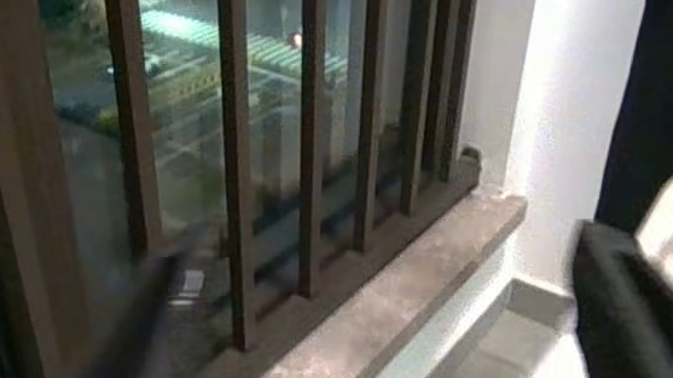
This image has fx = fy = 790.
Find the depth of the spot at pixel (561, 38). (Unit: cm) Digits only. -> 118.0
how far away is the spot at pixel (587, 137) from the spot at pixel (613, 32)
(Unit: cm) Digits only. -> 16.8
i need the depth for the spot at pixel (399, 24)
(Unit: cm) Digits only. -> 106.9
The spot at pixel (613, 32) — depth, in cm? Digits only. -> 113.8
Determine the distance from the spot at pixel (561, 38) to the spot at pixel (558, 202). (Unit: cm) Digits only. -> 27.7
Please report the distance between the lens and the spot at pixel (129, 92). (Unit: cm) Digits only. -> 62.3
